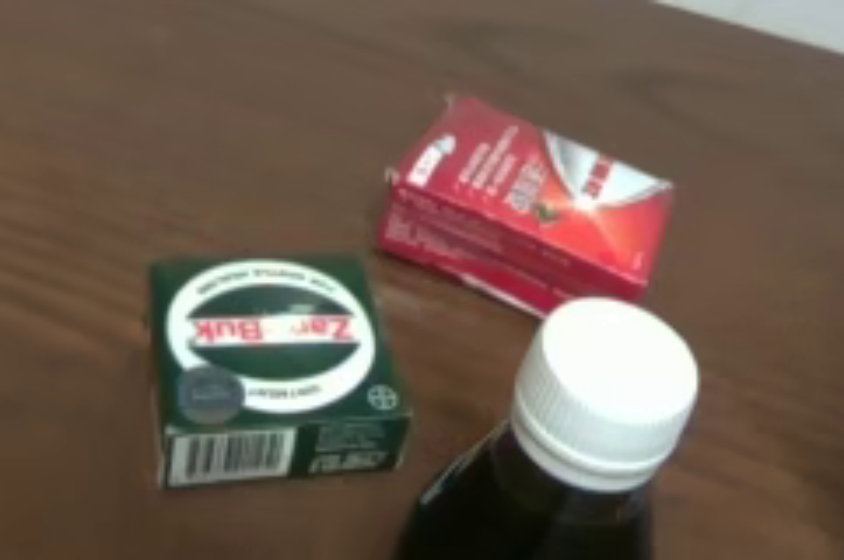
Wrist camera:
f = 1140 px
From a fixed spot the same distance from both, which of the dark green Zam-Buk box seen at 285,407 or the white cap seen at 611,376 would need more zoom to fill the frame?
the white cap
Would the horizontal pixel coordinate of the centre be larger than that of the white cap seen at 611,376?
no
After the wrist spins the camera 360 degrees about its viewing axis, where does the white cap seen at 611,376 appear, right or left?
right
